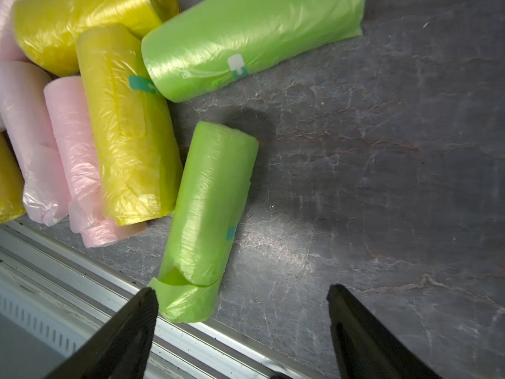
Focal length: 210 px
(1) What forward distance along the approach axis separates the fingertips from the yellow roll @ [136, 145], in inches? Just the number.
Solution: 3.4
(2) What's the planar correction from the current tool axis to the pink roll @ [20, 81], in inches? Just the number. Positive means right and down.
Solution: [-7.8, -3.1]
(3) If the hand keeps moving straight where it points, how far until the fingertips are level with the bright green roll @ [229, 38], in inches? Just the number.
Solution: 3.9
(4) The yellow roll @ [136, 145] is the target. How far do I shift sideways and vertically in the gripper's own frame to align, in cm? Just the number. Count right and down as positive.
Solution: [-7.7, -4.2]
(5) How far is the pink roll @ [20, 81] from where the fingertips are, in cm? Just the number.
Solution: 25.9
